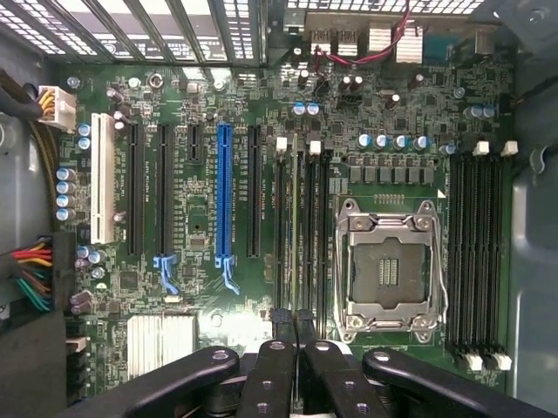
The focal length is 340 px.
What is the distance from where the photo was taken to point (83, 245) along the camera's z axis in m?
0.235

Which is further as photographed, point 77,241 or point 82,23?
point 77,241

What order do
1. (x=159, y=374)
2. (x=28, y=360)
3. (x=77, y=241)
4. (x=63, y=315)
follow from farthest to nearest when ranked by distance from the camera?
(x=77, y=241) → (x=63, y=315) → (x=28, y=360) → (x=159, y=374)

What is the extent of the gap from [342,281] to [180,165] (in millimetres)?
141

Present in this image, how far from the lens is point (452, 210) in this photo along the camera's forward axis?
9.54 inches

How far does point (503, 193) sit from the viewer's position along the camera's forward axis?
247mm

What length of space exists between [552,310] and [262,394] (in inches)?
8.87

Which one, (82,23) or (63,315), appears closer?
(82,23)

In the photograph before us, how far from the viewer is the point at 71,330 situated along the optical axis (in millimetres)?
234

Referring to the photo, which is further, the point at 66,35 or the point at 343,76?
the point at 343,76

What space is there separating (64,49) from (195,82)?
3.24 inches

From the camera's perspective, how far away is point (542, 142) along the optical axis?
225 mm

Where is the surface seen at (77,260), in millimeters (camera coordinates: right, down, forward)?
(-135, 32, 228)

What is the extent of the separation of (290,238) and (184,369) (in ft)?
0.512

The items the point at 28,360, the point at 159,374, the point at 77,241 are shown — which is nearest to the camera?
the point at 159,374

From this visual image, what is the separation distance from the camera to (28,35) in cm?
19.8

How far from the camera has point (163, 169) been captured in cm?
23.6

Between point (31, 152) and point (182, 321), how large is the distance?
14.9 centimetres

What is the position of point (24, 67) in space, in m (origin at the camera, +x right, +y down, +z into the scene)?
(-0.159, -0.092, 0.213)

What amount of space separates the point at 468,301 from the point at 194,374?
8.75 inches

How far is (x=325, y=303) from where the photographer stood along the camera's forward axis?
0.799ft

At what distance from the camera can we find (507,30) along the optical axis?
222mm

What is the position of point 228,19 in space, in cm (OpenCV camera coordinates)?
(-2.6, -10.1, 17.8)
